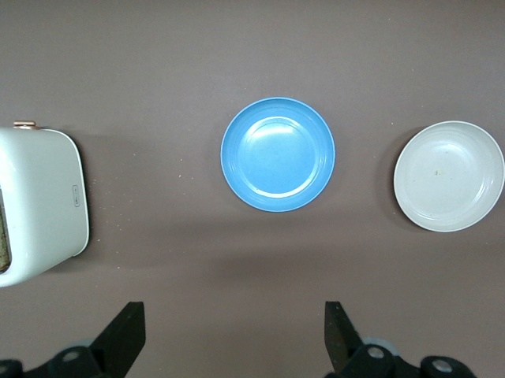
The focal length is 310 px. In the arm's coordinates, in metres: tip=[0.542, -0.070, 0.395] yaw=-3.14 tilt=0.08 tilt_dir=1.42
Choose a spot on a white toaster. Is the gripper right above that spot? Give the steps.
White toaster: pixel (44, 230)
Where the gripper would land: (252, 191)
Offset right in the picture ≈ -0.298 m
Offset up in the picture ≈ -0.034 m
Picture right, in the arm's axes = (cos(yaw), sin(yaw)) = (cos(-3.14), sin(-3.14)) = (-1.000, -0.002)
Picture up, in the arm's axes = (-sin(yaw), cos(yaw)) = (0.002, -1.000)
Move = offset right × picture right + offset up × picture up = -0.298 × (-1.000, -0.002) + (-0.034) × (0.002, -1.000) = (0.298, 0.035) m
New position = tip + move = (0.542, -0.070) + (0.298, 0.035) = (0.840, -0.035) m
Distance to move = √(0.298² + 0.035²) = 0.300 m
Lined up (within 0.02 m)? 0.300 ≥ 0.02, so no
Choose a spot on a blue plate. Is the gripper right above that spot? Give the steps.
Blue plate: pixel (278, 147)
Where the gripper would land: (252, 191)
Offset right in the picture ≈ 0.047 m
Offset up in the picture ≈ 0.077 m
Picture right, in the arm's axes = (cos(yaw), sin(yaw)) = (cos(-3.14), sin(-3.14)) = (-1.000, -0.002)
Picture up, in the arm's axes = (-sin(yaw), cos(yaw)) = (0.002, -1.000)
Move = offset right × picture right + offset up × picture up = 0.047 × (-1.000, -0.002) + 0.077 × (0.002, -1.000) = (-0.047, -0.077) m
New position = tip + move = (0.542, -0.070) + (-0.047, -0.077) = (0.495, -0.147) m
Distance to move = √((-0.047)² + (-0.077)²) = 0.090 m
Lined up (within 0.02 m)? 0.090 ≥ 0.02, so no
